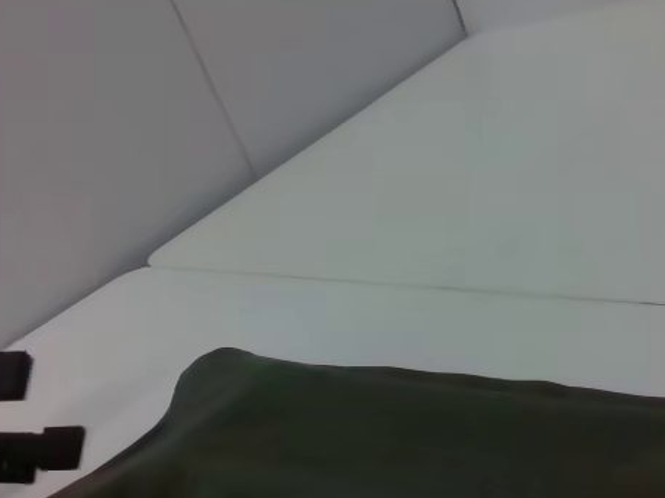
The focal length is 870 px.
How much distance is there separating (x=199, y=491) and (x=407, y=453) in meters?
0.119

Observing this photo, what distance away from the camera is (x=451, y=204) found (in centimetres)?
69.6

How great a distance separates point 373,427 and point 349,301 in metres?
0.166

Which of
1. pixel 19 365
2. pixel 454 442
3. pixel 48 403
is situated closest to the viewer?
pixel 454 442

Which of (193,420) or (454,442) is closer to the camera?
(454,442)

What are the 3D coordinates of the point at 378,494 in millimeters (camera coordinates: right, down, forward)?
(22, 114, 407)

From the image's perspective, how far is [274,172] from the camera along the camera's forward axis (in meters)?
1.006

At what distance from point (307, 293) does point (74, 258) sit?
1.057 feet

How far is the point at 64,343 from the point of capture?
77.4 centimetres

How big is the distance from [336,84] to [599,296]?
26.05 inches

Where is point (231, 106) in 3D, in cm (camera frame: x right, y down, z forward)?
(-11.2, -15.9, 98.8)

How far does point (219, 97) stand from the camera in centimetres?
97.7

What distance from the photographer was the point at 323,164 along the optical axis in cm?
95.3

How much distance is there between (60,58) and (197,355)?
1.236 ft

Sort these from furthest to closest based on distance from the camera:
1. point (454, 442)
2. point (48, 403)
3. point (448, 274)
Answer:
point (48, 403)
point (448, 274)
point (454, 442)

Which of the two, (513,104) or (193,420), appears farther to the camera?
(513,104)

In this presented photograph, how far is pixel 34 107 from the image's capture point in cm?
84.6

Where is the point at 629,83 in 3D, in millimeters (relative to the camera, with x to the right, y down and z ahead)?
(267, -149, 783)

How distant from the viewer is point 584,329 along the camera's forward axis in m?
0.457

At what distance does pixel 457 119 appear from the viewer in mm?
902

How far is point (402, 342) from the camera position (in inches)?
20.74

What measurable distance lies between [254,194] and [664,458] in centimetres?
66.4

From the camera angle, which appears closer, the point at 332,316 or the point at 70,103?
the point at 332,316
